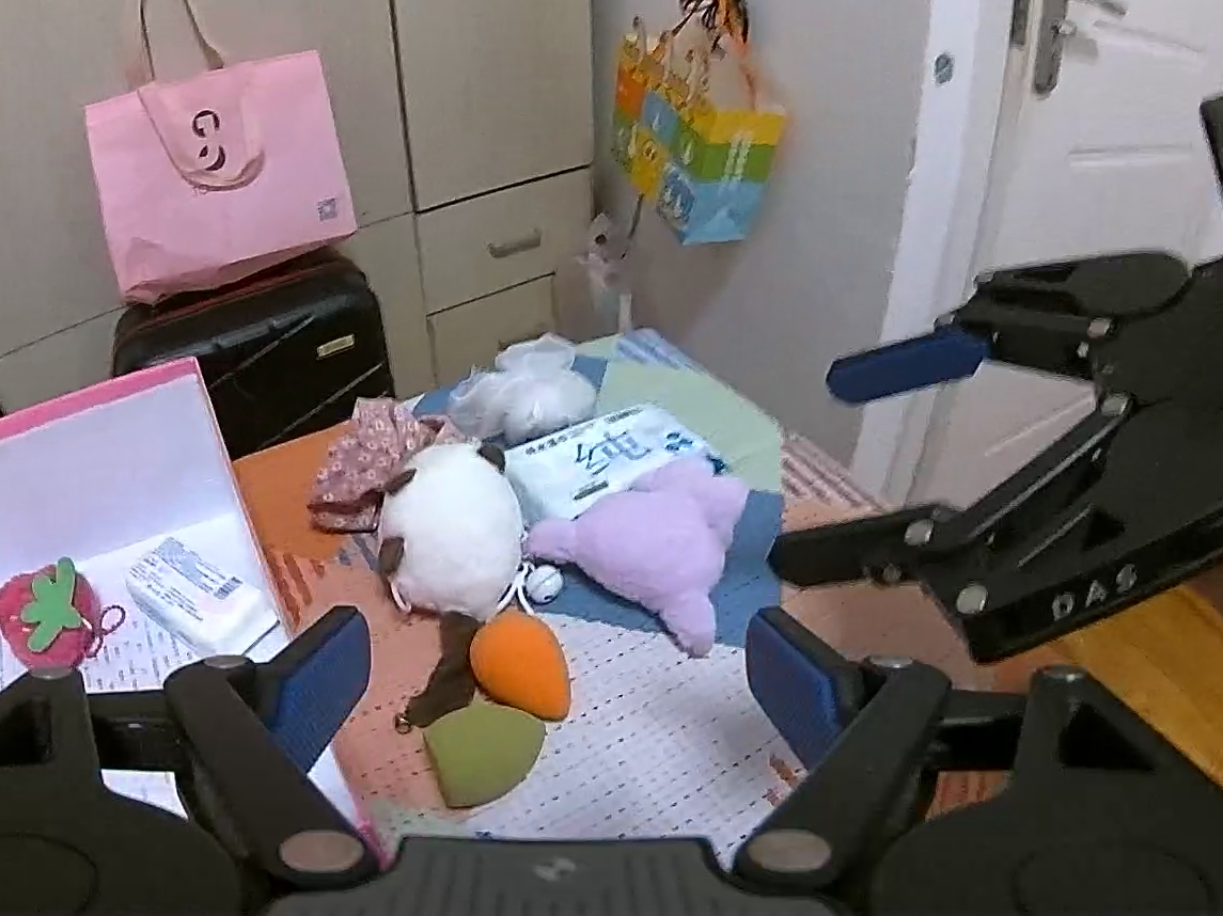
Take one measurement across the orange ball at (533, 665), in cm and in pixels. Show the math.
True size: about 4.6 cm
Opposite edges: (472, 641), (568, 680)
Apparent size = sqrt((568 - 472)^2 + (680 - 641)^2) = 104 px
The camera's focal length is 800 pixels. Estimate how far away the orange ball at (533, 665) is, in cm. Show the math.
Distance from the camera = focal length * true size / apparent size = 800 * 4.6 / 104 = 35.4 cm
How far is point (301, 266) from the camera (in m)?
1.022
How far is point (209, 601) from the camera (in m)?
0.371
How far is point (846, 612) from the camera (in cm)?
39.2
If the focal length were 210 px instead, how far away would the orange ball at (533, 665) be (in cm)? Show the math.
Distance from the camera = focal length * true size / apparent size = 210 * 4.6 / 104 = 9.3 cm
